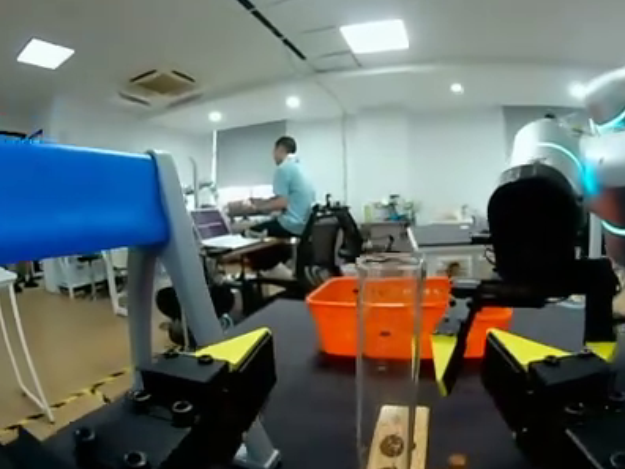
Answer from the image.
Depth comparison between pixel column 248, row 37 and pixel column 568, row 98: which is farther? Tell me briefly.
The farther one is pixel column 568, row 98.
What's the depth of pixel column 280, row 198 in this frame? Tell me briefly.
Looks like 2.62 metres.
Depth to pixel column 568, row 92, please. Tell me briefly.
Around 3.45 metres.
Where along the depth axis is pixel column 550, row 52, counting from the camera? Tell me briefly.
The camera is 2.57 metres from pixel column 550, row 52.
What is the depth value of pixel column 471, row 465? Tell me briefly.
I'd estimate 0.22 metres.
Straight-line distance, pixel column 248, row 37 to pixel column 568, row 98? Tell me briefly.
roughly 4.58 metres
